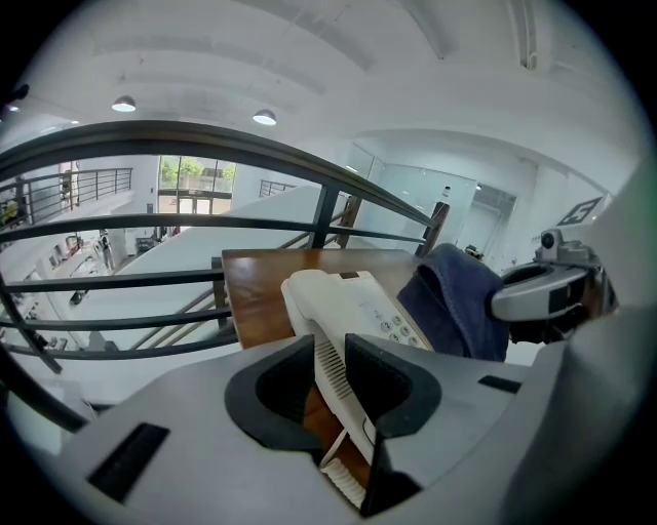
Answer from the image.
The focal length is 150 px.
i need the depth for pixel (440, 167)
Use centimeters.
about 331.9 centimeters
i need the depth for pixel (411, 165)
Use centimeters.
about 398.7 centimeters
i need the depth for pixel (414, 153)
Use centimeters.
about 349.8 centimeters
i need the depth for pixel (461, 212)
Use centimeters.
about 322.2 centimeters
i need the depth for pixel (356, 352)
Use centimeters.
about 9.2 centimeters
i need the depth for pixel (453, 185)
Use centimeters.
about 324.2 centimeters
